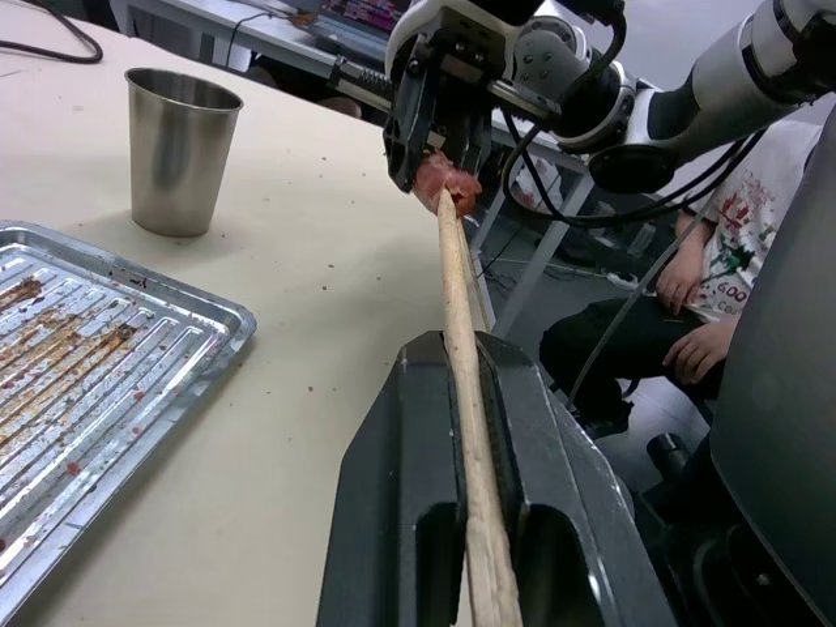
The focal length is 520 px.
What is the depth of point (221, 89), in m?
0.321
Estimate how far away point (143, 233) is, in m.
0.312
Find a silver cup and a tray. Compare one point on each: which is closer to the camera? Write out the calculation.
Silver cup: at (184, 116), depth: about 28.6 cm
Tray: at (114, 346), depth: about 22.4 cm
Compare the depths: 22.4 < 28.6
Closer to the camera: tray
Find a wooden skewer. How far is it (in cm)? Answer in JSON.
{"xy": [483, 521], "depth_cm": 6.2}
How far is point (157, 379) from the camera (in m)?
0.215
